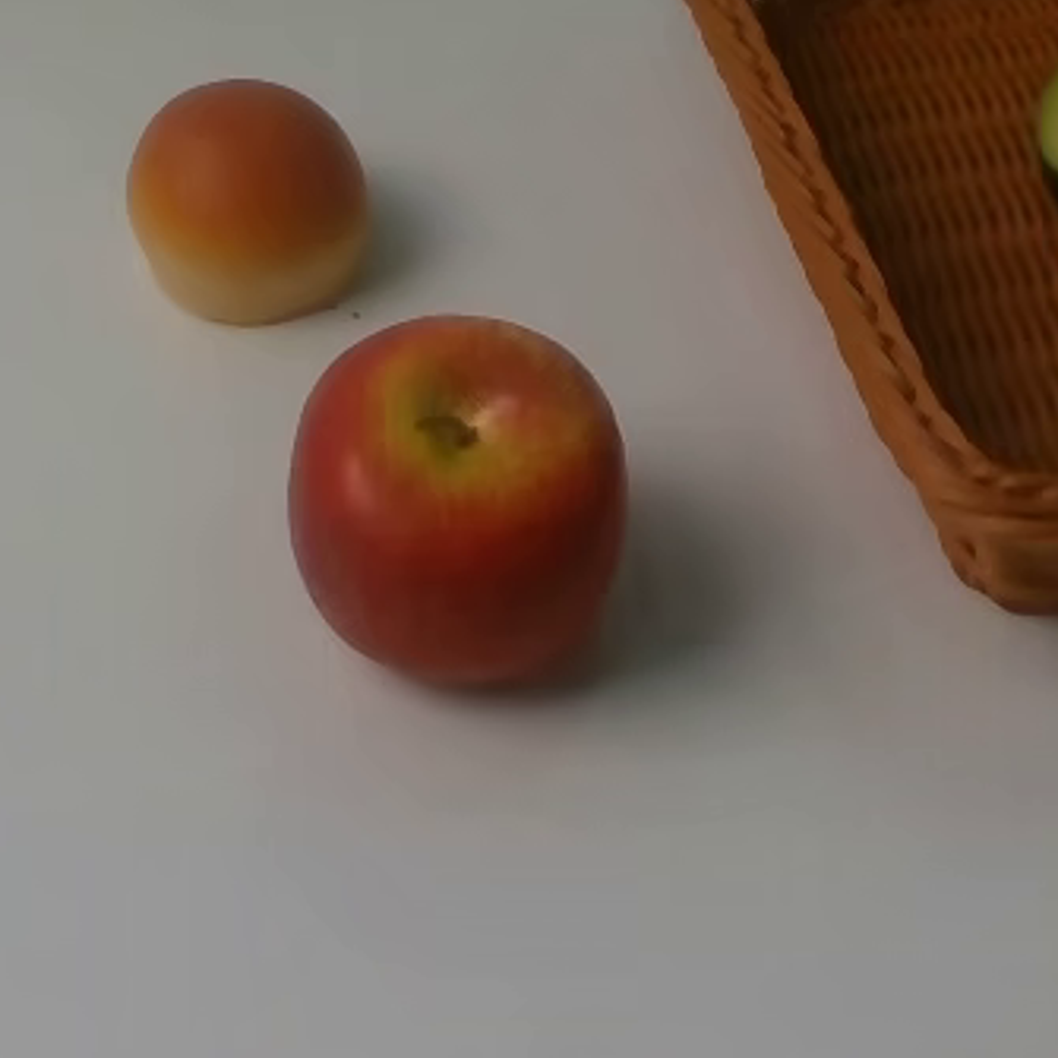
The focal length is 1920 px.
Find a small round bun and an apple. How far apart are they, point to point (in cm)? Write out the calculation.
Small round bun: pixel (247, 200), depth ~ 52.4 cm
Apple: pixel (456, 497), depth ~ 42.3 cm
Offset across the image ~ 10.2 cm
Depth offset = 52.4 - 42.3 = 10.1 cm
Distance = sqrt(offset across the image**2 + depth offset**2) = sqrt(10.2**2 + 10.1**2) = 14.4 cm
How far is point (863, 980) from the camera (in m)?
0.424
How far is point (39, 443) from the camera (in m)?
0.525
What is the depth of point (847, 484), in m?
0.516
